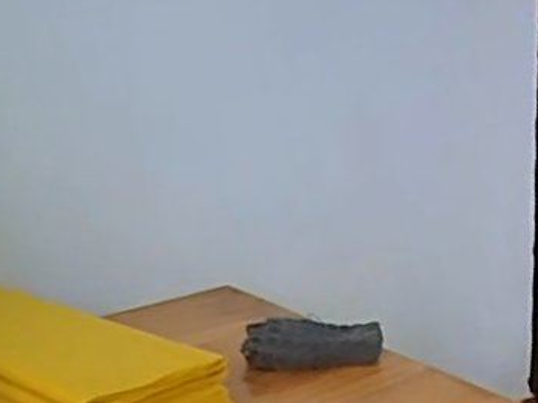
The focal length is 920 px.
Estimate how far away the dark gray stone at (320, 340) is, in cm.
74.0
